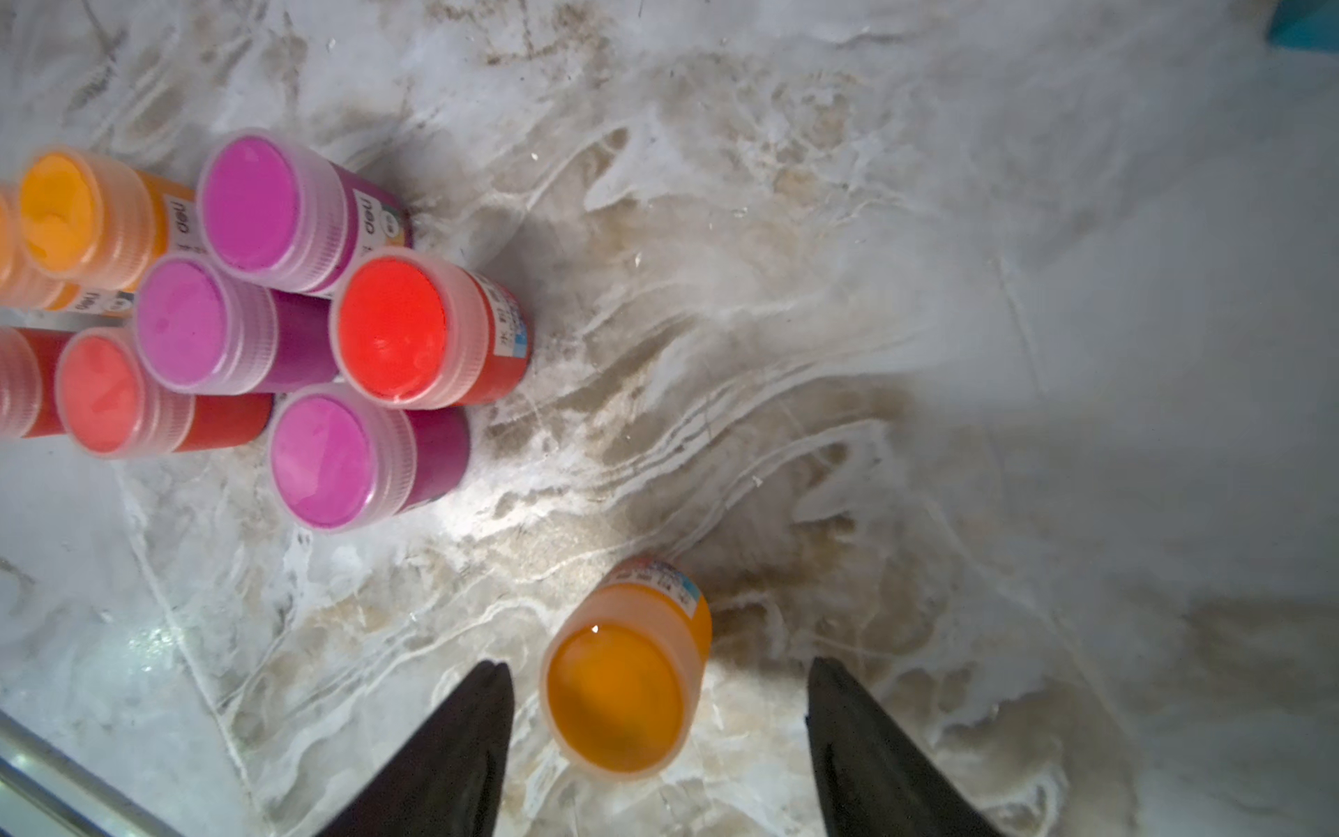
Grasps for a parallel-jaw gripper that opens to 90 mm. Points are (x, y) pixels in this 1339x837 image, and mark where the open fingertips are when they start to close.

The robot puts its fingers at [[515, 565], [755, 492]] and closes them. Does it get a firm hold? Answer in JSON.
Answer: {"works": false, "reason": "slips"}

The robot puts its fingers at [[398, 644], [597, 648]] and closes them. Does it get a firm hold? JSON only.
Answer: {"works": false, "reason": "finger_hits_object"}

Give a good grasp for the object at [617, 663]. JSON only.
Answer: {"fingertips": [[557, 573], [743, 693]]}

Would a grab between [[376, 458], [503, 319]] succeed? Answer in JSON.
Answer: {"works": false, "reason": "too_narrow"}

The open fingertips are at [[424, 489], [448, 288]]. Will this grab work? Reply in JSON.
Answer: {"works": false, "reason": "too_narrow"}

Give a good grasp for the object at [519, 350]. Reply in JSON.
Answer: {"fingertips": [[417, 548], [524, 262]]}

